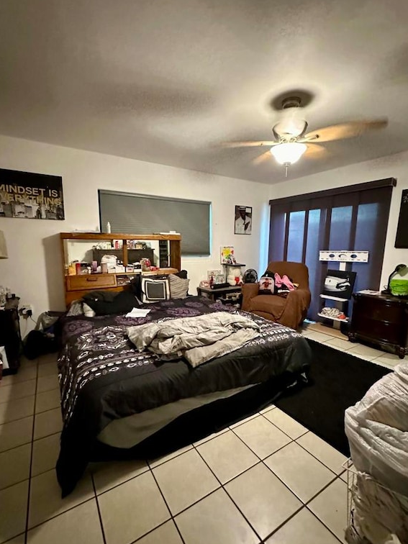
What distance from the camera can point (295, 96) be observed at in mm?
1994

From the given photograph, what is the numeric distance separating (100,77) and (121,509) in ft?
8.70

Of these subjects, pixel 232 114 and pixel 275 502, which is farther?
pixel 232 114

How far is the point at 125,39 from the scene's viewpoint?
1480mm

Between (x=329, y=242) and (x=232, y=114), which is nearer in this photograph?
(x=232, y=114)

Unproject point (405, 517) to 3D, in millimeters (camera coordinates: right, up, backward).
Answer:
(735, -899, -868)

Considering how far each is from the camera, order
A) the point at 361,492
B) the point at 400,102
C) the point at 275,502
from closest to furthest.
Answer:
1. the point at 361,492
2. the point at 275,502
3. the point at 400,102

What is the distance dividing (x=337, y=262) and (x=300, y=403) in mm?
2587

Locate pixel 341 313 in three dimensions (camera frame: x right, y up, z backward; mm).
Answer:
(2084, -640, -3734)

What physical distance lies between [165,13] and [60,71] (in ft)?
2.86

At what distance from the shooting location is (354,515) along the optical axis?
102cm

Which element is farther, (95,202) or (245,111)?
(95,202)

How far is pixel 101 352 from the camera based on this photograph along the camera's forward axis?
166 cm

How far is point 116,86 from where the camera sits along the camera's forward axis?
1881 millimetres

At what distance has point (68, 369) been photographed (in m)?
1.67

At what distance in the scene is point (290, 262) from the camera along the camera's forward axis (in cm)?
427

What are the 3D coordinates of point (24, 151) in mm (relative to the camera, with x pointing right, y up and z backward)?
(-2020, 1348, -2795)

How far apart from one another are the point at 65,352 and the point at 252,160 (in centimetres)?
318

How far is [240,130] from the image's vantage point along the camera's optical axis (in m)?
2.58

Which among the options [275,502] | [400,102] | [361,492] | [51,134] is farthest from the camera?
[51,134]

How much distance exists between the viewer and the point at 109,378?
4.49 feet

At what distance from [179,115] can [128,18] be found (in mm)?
955

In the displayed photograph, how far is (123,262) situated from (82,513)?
2613 millimetres
